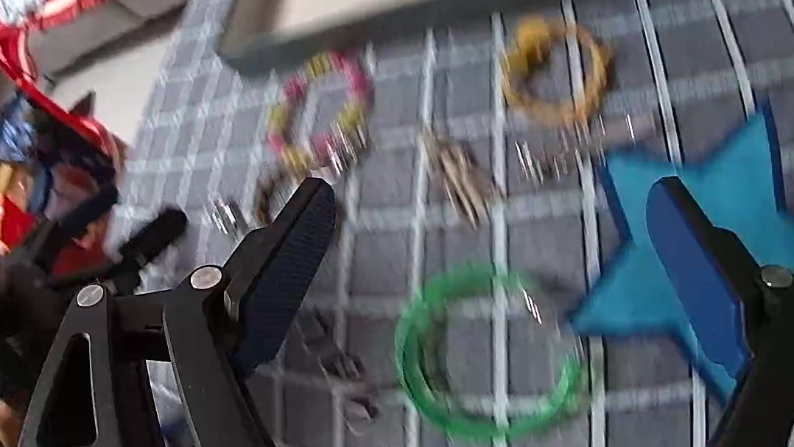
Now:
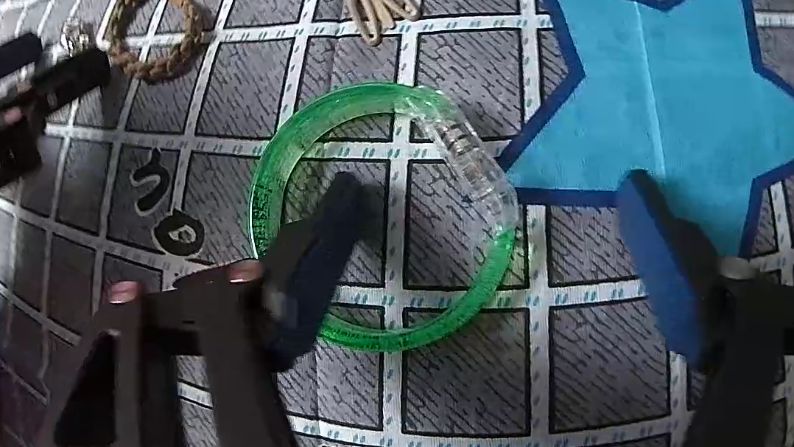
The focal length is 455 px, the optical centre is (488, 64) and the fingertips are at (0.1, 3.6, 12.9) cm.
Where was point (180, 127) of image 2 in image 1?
[334, 295]
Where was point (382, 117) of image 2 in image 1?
[485, 290]
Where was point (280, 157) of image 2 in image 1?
[415, 323]
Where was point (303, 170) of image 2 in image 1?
[433, 330]
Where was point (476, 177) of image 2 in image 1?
[552, 330]
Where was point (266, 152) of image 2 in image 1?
[405, 321]
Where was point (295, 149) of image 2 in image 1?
[425, 316]
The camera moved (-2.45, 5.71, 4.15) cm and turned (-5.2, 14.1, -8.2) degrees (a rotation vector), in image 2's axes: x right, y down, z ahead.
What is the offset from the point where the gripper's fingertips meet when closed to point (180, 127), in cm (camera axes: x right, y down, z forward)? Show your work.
Same point in image 1: (334, 295)
Lens distortion: too large to triangulate
Estimated depth ≈ 13.4 cm
Right of the camera ≈ -11.0 cm
Down from the camera ≈ 2.3 cm
From the fingertips = (right, down, depth) - fingertips = (-11.0, 2.3, 13.4) - (0.1, 3.6, 12.9) = (-11.1, -1.3, 0.5) cm
Between the fingers? no
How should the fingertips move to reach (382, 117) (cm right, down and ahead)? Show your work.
Same point in image 1: (485, 290)
Lens distortion: too large to triangulate
Estimated depth ≈ 13.6 cm
Right of the camera = (x - centre x) * depth / focal length = (382 - 488) * 13.6 / 455 = -3.2 cm
Down from the camera = (y - centre y) * depth / focal length = (117 - 64) * 13.6 / 455 = 1.6 cm
From the fingertips = (right, down, depth) - fingertips = (-3.2, 1.6, 13.6) - (0.1, 3.6, 12.9) = (-3.3, -2.0, 0.7) cm
Between the fingers? maybe
